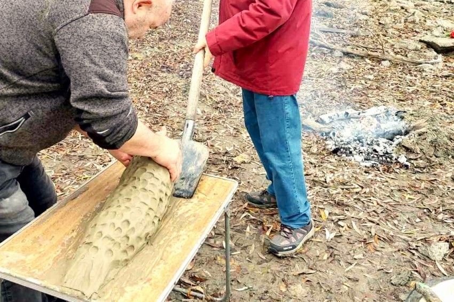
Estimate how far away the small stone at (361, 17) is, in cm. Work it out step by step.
Edge pixels: (355, 17), (369, 19)
True size ≈ 28.5 cm
Size in pixels = √((369 − 355)² + (19 − 17)²) = 14 px
Focal length ≈ 440 px
Depth = focal length × true size ÷ size in pixels = 440 × 28.5 ÷ 14 = 895.7 cm
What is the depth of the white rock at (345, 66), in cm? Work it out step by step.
Edge pixels: (339, 62), (352, 68)
True size ≈ 20.6 cm
Size in pixels = √((352 − 339)² + (68 − 62)²) = 14 px
Depth = focal length × true size ÷ size in pixels = 440 × 20.6 ÷ 14 = 647.4 cm
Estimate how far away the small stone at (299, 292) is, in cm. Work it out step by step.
Edge pixels: (288, 290), (308, 291)
True size ≈ 13.0 cm
Size in pixels = √((308 − 288)² + (291 − 290)²) = 20 px
Depth = focal length × true size ÷ size in pixels = 440 × 13.0 ÷ 20 = 286.0 cm
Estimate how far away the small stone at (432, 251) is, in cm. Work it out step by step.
Edge pixels: (418, 250), (449, 250)
True size ≈ 22.7 cm
Size in pixels = 449 − 418 = 31 px
Depth = focal length × true size ÷ size in pixels = 440 × 22.7 ÷ 31 = 322.2 cm
